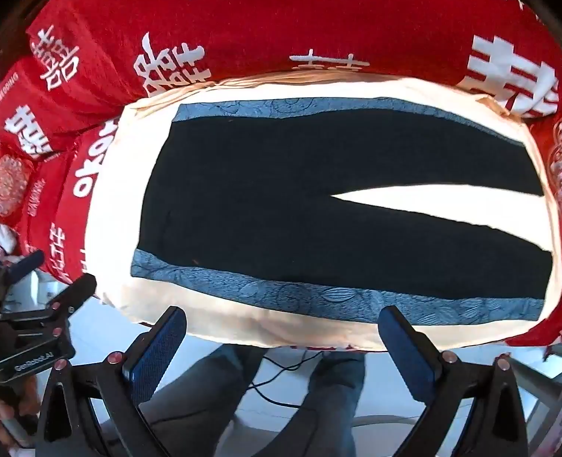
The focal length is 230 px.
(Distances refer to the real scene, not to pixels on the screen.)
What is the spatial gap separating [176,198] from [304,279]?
245 mm

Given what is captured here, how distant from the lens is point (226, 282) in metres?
0.32

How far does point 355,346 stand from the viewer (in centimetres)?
31.4

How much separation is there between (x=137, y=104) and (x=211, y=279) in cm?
48.3

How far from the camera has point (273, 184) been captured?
34.8 cm

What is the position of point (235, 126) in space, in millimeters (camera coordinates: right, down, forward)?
(-81, -185, 384)

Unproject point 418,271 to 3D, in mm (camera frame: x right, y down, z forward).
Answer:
(201, 59, 290)

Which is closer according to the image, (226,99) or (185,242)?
(185,242)

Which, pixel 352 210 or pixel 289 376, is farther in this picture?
pixel 289 376

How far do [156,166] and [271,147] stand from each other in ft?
0.71

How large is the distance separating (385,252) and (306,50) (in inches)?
14.71

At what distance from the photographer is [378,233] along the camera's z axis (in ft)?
1.02

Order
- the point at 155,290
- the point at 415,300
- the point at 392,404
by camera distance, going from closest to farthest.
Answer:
1. the point at 415,300
2. the point at 155,290
3. the point at 392,404

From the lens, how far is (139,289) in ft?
1.19

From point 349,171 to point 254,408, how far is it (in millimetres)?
962

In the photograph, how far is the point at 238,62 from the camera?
0.37m

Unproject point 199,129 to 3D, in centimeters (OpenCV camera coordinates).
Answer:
(-15.3, -18.8, 38.8)

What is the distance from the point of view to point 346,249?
1.018 ft

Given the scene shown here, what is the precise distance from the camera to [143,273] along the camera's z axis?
0.33 metres

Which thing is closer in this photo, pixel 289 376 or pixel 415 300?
pixel 415 300

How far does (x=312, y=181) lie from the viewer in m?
0.34

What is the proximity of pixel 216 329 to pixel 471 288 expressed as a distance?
1.421ft

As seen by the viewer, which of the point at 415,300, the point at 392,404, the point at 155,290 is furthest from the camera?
the point at 392,404
